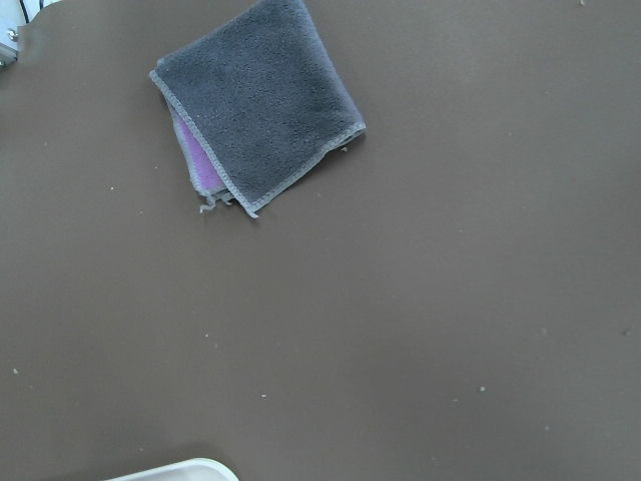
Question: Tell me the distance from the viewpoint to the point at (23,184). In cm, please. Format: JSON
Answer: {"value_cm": 38.2}

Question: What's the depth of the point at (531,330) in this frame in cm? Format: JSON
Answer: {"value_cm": 30.2}

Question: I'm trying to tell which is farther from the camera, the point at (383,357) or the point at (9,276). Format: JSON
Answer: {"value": "point at (9,276)"}

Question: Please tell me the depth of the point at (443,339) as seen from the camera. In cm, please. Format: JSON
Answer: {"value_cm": 31.3}

